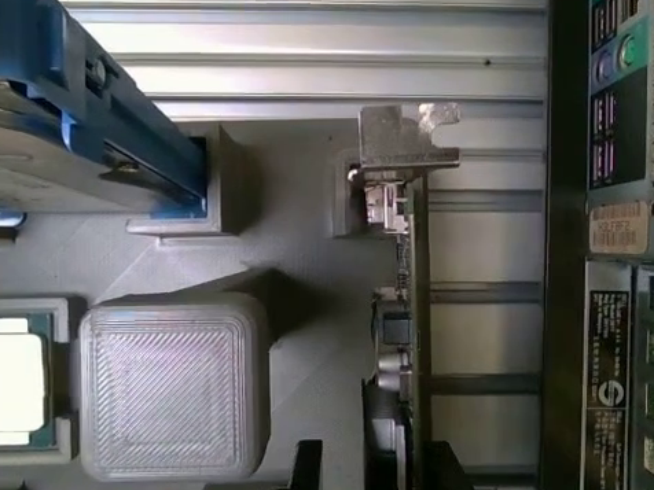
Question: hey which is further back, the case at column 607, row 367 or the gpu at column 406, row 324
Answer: The case.

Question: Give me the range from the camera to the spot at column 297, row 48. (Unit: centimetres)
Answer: 22.8 cm.

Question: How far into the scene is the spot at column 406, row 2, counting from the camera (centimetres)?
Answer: 22.9 cm.

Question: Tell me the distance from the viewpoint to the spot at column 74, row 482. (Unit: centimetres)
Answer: 21.7 cm.

